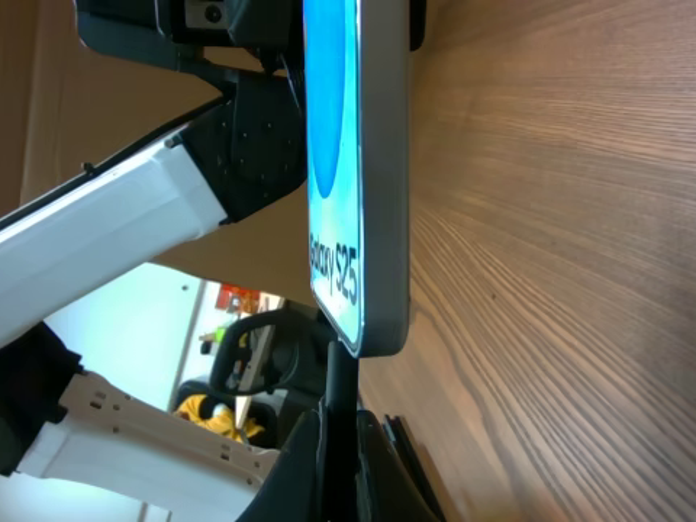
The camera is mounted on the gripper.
Operator: From the camera, how far is the spot at <574, 253>? Tell me briefly.
Robot: 37.3 centimeters or so.
Operator: farther from camera: the spot at <692, 422> or the spot at <490, 108>? Tell me briefly.
Robot: Probably the spot at <490, 108>.
Operator: Checking: how far is the spot at <606, 292> from my camera right now? Tell me briefly.
Robot: 33.4 centimeters.
Operator: distance from camera to the spot at <357, 311>? Tell me briefly.
Robot: Somewhere near 7.3 centimeters.
Operator: Which is farther from the spot the photo was taken from, the spot at <173, 364> or the spot at <431, 76>? Answer in a sentence.
Robot: The spot at <173, 364> is more distant.
Operator: Determine the distance from the spot at <173, 364> to the spot at <692, 422>. Tell me briefly.
Robot: Best guess: 267.0 centimeters.
Operator: Estimate the real-world distance between the spot at <357, 311> and the spot at <574, 253>. Tell me briefly.
Robot: Close to 35.0 centimeters.
Operator: Taking depth into account, what's the distance between the spot at <431, 76> and the spot at <490, 108>? Tell me briefly.
Robot: 22.5 centimeters or so.
